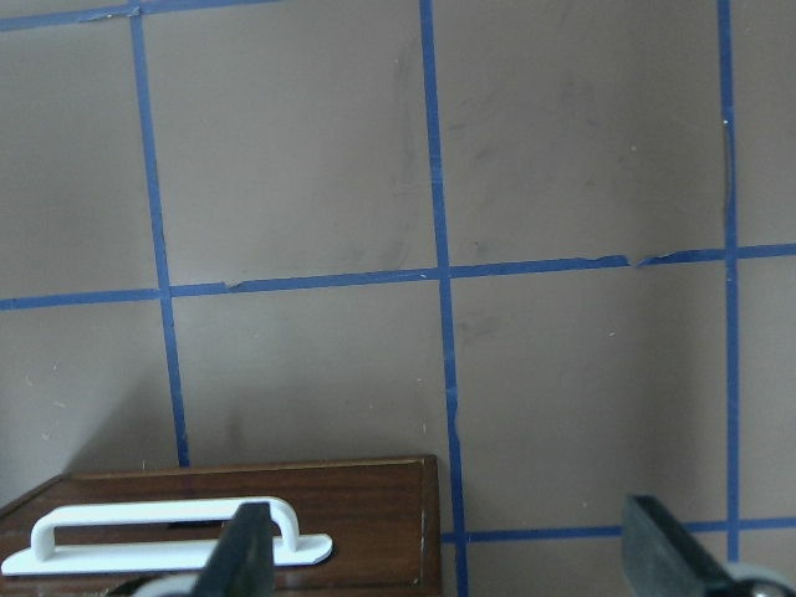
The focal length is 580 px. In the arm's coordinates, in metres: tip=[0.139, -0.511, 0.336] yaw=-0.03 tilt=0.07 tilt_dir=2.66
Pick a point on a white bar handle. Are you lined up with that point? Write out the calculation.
White bar handle: pixel (178, 510)
Going straight down, the gripper lands at: (442, 342)
Error right in the image ~ -0.168 m
Error up in the image ~ -0.086 m
Image right, in the arm's axes = (cos(yaw), sin(yaw)) = (cos(-0.03), sin(-0.03)) = (1.000, -0.030)
Image up, in the arm's axes = (-sin(yaw), cos(yaw)) = (0.030, 1.000)
Move = error right * image right + error up * image up = -0.168 * (1.000, -0.030) + (-0.086) * (0.030, 1.000) = (-0.171, -0.081) m
New position = tip + move = (0.139, -0.511) + (-0.171, -0.081) = (-0.032, -0.592) m
Length of the move = sqrt((-0.171)**2 + (-0.081)**2) = 0.189 m
Lined up (within 0.02 m)? 0.189 >= 0.02, so no
